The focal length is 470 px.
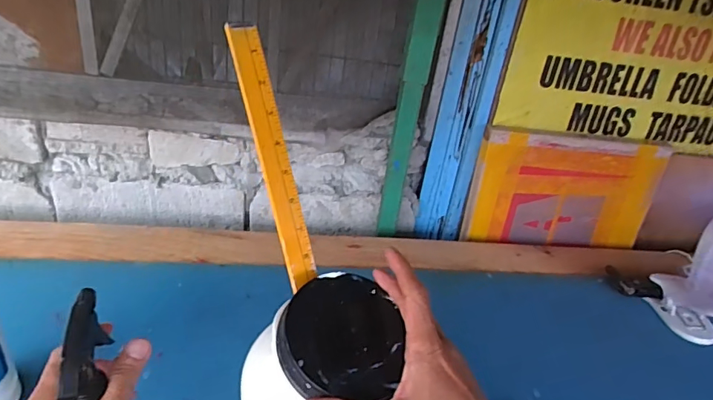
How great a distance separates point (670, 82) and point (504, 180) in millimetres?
408

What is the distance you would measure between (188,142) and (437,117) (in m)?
0.54

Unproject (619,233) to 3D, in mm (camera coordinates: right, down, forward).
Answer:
(635, 80, 1127)

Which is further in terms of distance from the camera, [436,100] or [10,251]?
[436,100]

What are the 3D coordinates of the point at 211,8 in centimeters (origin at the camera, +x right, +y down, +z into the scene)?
(-29.5, -39.0, 95.9)

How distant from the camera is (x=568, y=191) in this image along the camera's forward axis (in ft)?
3.52

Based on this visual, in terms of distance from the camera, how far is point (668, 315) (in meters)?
0.88

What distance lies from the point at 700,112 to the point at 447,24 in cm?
61.7

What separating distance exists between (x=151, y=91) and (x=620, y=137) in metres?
1.02

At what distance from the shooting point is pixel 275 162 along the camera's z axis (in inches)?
15.55

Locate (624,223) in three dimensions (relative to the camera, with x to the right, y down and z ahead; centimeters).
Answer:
(63.8, 5.4, 111.0)

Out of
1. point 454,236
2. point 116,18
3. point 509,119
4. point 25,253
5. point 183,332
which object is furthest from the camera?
point 454,236

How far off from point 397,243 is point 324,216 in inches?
9.47

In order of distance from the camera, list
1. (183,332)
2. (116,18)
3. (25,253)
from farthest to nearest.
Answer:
(116,18) > (25,253) > (183,332)

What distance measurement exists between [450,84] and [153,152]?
653 millimetres

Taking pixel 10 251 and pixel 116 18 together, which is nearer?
pixel 10 251

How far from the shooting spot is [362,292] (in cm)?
40.8

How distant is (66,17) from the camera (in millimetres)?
917

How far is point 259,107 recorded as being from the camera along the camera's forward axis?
1.267 feet

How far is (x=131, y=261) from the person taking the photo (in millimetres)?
826

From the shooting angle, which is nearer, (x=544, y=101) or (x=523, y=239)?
(x=544, y=101)

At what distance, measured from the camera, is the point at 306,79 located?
103.0 centimetres

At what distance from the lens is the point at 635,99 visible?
3.337ft
